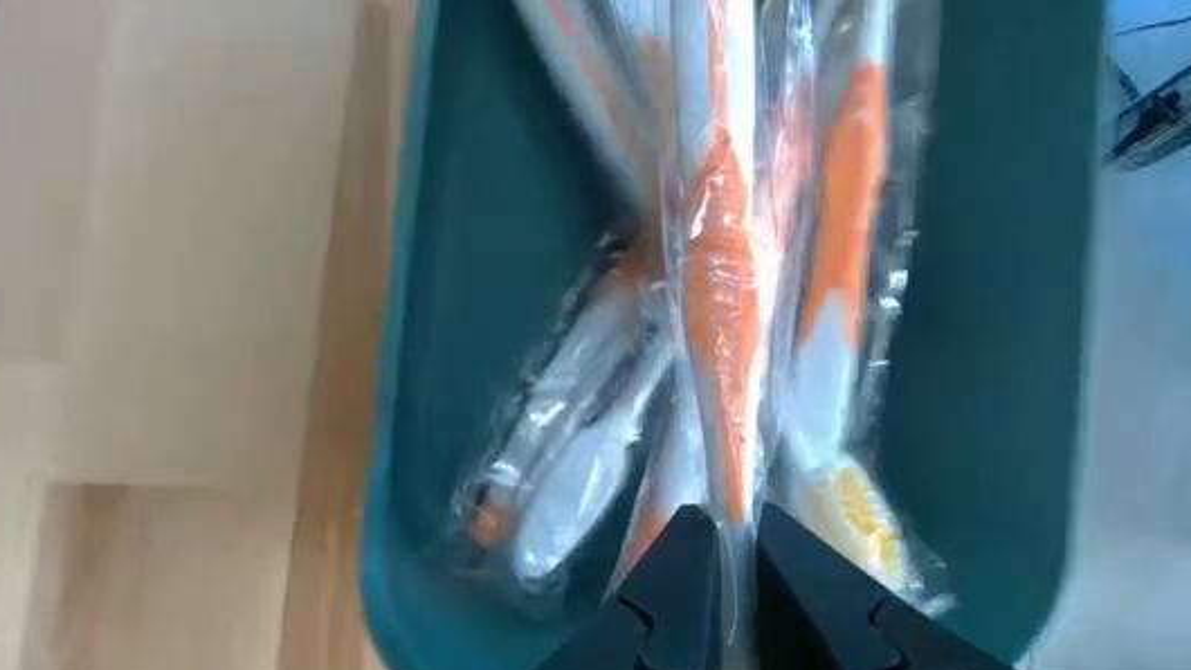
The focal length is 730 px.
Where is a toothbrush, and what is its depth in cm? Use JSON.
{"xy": [729, 284], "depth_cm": 12.6}
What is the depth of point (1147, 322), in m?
1.791
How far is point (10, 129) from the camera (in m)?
0.134
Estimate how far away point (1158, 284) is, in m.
1.811
